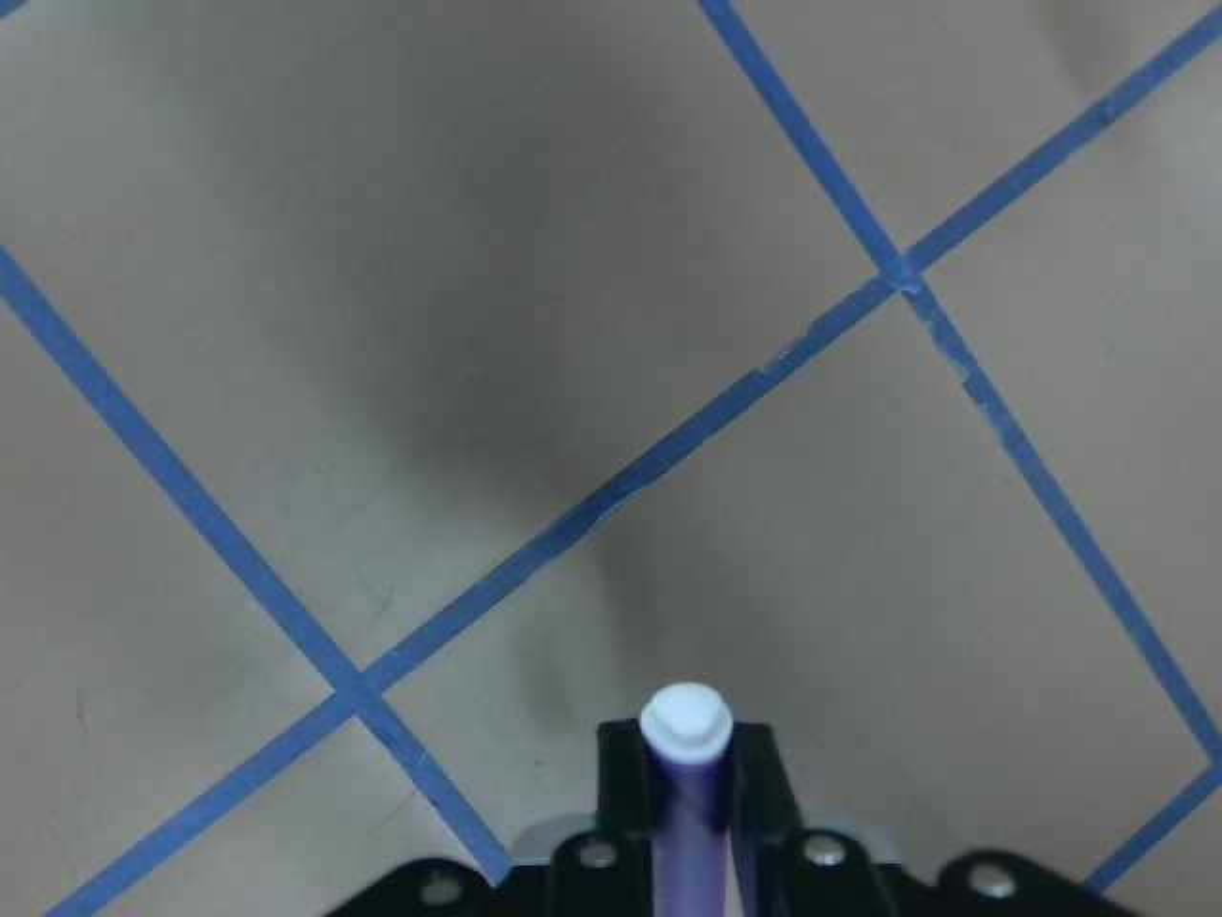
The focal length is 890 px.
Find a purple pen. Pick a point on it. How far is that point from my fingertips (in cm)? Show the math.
Where the fingertips would meet: pixel (684, 779), depth ≈ 16.0 cm
Purple pen: pixel (684, 721), depth ≈ 15.0 cm
Ahead = object depth - fingertip depth = 15.0 - 16.0 = -1.0 cm
Right of the fingertips ≈ -0.1 cm
Down from the fingertips ≈ -1.4 cm
Total distance = √(ahead² + right² + down²) = √((-1.0)² + (-0.1)² + (-1.4)²) = 1.7 cm
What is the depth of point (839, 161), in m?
0.317
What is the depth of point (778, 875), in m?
0.110
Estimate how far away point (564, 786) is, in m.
0.311
